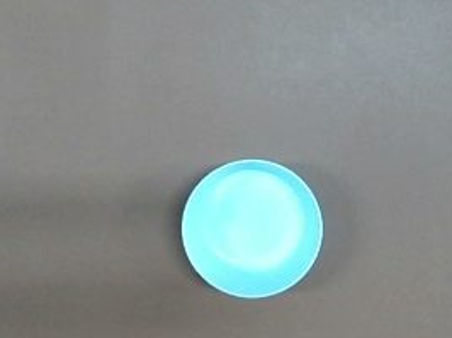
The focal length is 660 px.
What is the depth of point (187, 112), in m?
0.596
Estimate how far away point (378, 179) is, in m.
0.602
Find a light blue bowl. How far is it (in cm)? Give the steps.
Location: (252, 216)
Edge pixels: (182, 229), (322, 229)
Span in the image = 322 - 182 = 140 px
True span ≈ 12.3 cm
Depth = focal length × true span / span in the image = 660 × 12.3 / 140 = 58.0 cm
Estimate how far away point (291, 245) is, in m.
0.596
